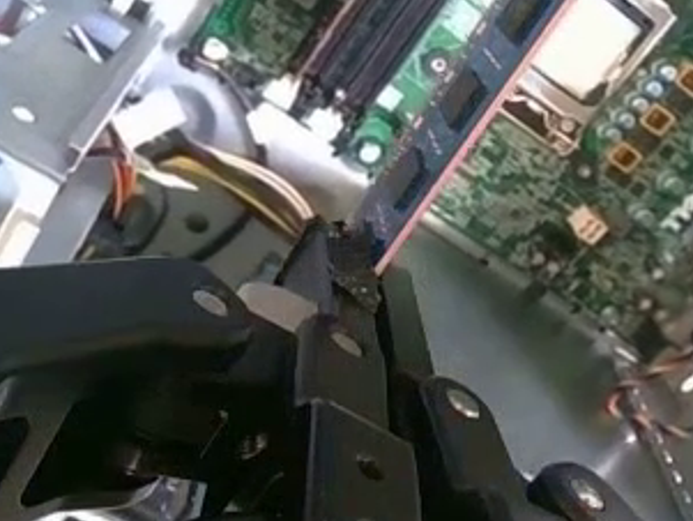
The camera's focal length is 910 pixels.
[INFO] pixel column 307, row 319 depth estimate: 12.6 centimeters
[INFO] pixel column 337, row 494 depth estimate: 8.3 centimeters
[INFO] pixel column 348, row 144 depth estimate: 36.9 centimeters
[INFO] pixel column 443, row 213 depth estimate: 38.4 centimeters
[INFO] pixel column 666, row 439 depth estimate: 35.9 centimeters
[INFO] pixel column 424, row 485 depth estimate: 10.6 centimeters
